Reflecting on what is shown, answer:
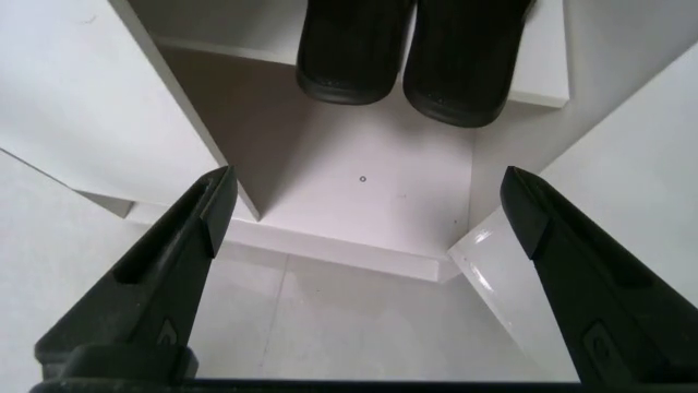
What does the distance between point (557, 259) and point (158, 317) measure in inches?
3.84

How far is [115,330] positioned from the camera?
0.064 m

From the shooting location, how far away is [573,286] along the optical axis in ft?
0.286

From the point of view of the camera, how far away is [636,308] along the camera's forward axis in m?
0.071

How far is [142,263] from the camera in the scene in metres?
0.079

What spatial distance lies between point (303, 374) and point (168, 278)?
415mm

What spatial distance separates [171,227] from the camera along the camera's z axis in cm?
9.0

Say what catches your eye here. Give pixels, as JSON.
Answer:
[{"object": "bottom compartment floor", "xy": [360, 180]}]

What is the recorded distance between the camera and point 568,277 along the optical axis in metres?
0.089

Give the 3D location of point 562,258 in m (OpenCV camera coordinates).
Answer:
(0.056, 0.016, 0.091)

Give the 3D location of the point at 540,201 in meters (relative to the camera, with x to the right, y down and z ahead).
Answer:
(0.056, 0.002, 0.102)

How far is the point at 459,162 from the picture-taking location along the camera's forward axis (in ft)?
1.441

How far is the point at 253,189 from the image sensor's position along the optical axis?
1.427 ft

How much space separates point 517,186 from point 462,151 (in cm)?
34.6
